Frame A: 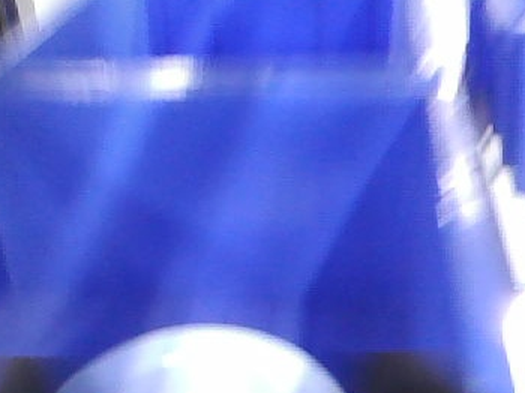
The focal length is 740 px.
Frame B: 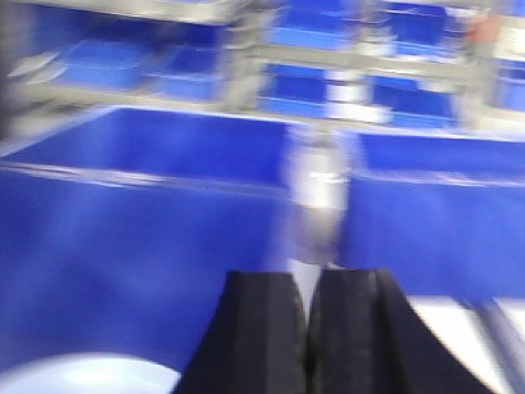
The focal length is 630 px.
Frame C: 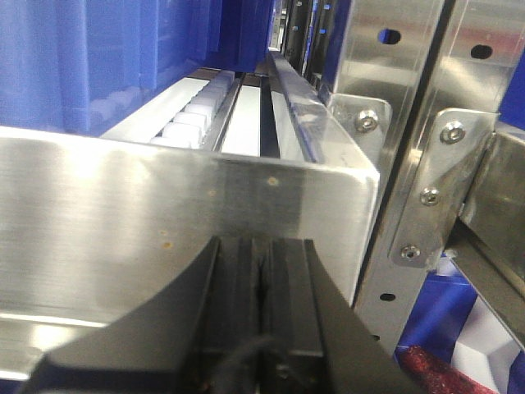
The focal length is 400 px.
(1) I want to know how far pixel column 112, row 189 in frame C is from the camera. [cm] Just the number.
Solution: 11.7
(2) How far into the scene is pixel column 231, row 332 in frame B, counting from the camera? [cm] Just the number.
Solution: 9.5
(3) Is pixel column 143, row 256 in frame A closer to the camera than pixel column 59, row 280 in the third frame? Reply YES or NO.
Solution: NO
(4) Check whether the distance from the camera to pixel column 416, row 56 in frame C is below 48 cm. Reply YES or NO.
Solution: YES
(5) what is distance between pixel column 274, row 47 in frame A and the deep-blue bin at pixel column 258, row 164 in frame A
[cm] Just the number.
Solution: 46.4
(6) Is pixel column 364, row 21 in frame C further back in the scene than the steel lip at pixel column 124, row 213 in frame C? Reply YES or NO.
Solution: YES
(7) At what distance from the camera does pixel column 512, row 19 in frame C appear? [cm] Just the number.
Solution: 23.5
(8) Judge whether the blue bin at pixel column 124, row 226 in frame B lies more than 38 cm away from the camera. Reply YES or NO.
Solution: YES
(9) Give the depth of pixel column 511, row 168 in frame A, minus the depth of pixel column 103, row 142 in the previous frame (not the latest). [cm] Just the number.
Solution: -40.4
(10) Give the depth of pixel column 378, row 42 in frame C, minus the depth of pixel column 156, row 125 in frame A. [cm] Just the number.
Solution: -28.2
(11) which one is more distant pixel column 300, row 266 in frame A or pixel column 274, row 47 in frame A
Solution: pixel column 274, row 47 in frame A
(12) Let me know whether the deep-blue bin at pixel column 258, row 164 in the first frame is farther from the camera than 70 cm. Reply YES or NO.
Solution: NO
